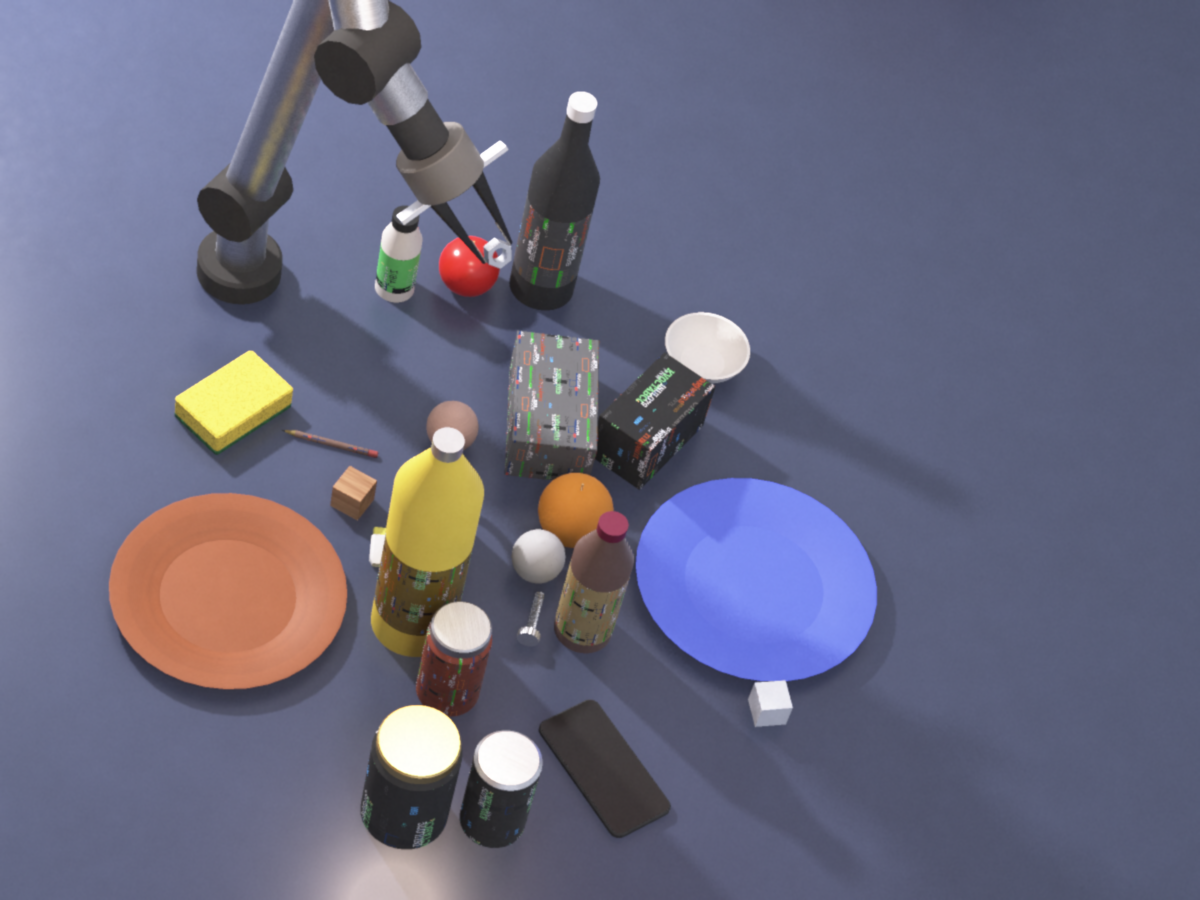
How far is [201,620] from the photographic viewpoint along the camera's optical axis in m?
2.627

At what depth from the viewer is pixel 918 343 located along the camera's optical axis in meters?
3.030

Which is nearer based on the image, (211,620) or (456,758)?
(456,758)

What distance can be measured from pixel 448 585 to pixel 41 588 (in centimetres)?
42.4

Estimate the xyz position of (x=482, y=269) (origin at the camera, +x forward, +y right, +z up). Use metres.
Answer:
(2.913, -0.133, 0.205)

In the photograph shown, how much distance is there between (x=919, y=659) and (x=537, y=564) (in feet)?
1.396

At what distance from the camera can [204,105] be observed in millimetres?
3071

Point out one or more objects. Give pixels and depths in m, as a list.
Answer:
- block [770, 703]: 2.646 m
- cube [353, 493]: 2.718 m

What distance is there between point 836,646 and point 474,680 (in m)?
0.411

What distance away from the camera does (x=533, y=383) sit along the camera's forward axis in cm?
281.2

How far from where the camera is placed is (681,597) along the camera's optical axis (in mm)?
2741

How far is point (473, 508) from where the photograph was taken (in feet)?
8.131

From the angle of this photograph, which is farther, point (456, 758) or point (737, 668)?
point (737, 668)

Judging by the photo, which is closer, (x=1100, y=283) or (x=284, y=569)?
(x=284, y=569)

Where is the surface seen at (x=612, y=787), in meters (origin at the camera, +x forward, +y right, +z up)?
(2.583, 0.013, -0.339)

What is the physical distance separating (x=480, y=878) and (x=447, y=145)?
72.2 centimetres

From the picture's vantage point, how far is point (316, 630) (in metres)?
2.632

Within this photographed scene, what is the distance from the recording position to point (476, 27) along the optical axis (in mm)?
3231
